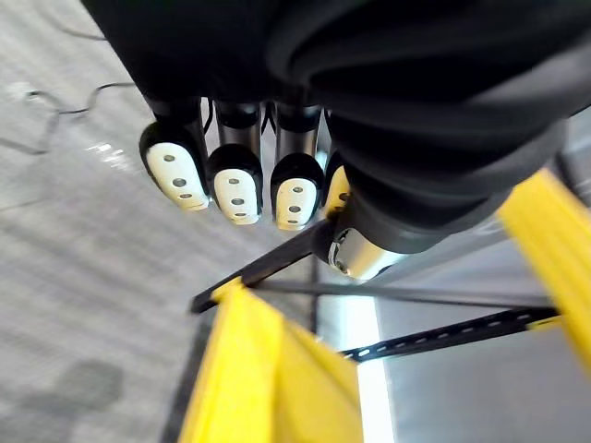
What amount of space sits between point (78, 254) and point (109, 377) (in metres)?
0.27

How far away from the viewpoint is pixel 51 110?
27.02 inches

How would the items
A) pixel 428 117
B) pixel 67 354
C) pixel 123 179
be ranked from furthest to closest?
pixel 123 179, pixel 67 354, pixel 428 117

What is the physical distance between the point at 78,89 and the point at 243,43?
3.201 feet

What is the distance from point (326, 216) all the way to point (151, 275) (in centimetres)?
70.5

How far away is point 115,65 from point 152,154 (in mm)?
1050

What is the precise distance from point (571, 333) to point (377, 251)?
265mm

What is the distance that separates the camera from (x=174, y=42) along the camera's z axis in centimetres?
6.3

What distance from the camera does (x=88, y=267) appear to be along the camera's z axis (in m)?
0.62

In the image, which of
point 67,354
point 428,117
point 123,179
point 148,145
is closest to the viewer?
point 428,117

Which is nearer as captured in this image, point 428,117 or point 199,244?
point 428,117

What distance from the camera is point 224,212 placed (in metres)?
0.13

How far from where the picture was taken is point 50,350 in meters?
0.53

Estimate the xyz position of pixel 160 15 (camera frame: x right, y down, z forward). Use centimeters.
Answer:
(-3.0, -4.5, 5.8)

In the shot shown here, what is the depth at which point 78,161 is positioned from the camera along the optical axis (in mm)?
686

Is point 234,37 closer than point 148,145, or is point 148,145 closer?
point 234,37

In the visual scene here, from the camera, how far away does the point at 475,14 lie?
1.62 inches

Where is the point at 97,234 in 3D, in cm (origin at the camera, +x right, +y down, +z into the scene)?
(-47.7, 1.1, 65.1)

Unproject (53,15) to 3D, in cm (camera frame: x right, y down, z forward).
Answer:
(-70.7, -60.9, 77.5)

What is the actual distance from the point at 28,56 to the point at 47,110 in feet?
0.53

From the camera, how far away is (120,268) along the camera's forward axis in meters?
0.66

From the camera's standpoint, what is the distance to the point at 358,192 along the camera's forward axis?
0.274 feet

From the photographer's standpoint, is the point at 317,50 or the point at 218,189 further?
the point at 218,189
